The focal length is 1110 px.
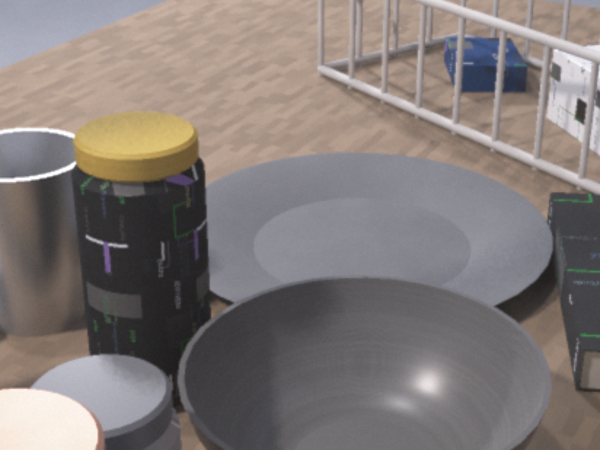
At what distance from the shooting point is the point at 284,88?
1.07m

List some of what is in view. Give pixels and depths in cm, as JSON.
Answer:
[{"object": "plate", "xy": [372, 226], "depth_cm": 79.6}, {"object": "cup", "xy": [22, 226], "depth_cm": 63.4}]

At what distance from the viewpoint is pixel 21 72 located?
1099 mm

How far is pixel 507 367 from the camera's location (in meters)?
0.57

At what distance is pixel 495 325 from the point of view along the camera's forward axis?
22.73 inches

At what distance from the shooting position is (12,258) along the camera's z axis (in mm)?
645

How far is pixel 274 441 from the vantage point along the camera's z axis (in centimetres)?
57.2

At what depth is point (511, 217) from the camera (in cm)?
78.6

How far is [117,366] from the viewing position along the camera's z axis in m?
0.47
